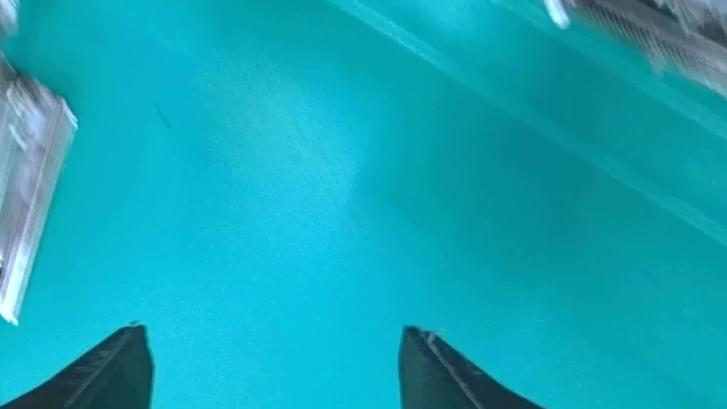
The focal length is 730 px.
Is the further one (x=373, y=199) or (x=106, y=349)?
(x=373, y=199)

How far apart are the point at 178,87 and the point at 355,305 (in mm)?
85

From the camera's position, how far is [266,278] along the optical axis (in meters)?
0.229

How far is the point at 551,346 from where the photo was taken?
0.689 feet

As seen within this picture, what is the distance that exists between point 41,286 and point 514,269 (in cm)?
17.0

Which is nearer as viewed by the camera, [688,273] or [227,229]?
[688,273]

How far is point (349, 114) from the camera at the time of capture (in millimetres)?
204

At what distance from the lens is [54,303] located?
25.9 cm

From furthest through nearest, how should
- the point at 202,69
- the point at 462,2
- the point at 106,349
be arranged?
the point at 202,69, the point at 462,2, the point at 106,349

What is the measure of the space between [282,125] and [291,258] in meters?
0.042

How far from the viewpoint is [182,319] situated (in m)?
0.243

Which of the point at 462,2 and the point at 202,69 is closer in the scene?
the point at 462,2

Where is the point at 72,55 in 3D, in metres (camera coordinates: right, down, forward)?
(-0.091, -0.047, 0.222)

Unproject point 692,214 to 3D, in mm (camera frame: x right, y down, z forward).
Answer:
(80, 3, 189)

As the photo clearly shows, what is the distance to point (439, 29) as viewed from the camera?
19.1cm

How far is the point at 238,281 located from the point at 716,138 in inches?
5.44

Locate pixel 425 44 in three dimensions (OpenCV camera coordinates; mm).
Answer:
(15, -41, 193)

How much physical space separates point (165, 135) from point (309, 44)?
0.056 m

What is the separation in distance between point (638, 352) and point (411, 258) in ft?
0.215

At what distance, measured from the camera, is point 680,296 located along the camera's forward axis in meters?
0.196

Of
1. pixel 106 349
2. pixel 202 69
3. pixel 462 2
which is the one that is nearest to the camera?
pixel 106 349

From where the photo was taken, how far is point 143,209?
0.234 meters

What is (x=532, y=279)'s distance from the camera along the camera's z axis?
8.08 inches
